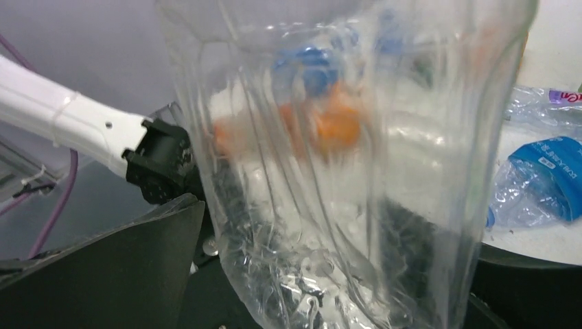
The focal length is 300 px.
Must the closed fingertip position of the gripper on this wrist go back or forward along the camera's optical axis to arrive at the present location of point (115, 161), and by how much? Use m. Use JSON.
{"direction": "forward", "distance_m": 0.193}

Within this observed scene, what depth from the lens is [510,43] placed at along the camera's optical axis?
18.72 inches

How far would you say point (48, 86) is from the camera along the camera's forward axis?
32.5 cm

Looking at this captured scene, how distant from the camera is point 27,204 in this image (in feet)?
1.843

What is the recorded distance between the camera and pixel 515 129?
0.403 meters

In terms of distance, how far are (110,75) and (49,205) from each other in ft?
0.884

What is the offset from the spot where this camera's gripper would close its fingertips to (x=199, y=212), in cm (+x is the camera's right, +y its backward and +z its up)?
(-4.1, 0.3, -0.5)

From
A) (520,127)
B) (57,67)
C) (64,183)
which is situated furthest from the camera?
(64,183)

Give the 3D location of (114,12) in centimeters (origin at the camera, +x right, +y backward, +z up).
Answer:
(-29.3, -49.6, 25.5)

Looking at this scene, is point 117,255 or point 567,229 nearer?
point 117,255

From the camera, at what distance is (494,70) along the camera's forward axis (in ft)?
1.491

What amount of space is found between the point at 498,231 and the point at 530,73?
0.283 m

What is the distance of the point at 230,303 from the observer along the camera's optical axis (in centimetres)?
35.6

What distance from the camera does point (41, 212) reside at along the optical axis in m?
0.544

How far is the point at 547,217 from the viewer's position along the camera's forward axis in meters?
0.325

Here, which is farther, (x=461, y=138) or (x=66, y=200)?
(x=66, y=200)

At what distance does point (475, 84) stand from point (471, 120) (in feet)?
0.205

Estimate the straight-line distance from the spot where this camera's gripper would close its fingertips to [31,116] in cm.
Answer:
32.8

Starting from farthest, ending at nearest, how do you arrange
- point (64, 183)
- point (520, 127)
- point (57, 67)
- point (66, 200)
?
point (64, 183), point (66, 200), point (57, 67), point (520, 127)

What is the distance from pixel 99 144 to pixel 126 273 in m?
0.311

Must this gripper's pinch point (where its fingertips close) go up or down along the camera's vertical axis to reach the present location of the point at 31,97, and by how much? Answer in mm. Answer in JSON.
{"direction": "up", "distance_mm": 89}

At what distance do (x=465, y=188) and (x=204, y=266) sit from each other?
362 millimetres

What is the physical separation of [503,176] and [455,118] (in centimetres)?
12.9

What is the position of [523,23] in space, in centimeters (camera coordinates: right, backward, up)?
(40.1, -50.3, 24.0)

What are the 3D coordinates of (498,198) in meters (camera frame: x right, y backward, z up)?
(0.251, -0.352, -0.041)

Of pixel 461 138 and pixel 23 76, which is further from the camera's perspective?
pixel 461 138

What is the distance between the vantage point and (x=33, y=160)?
1.829 ft
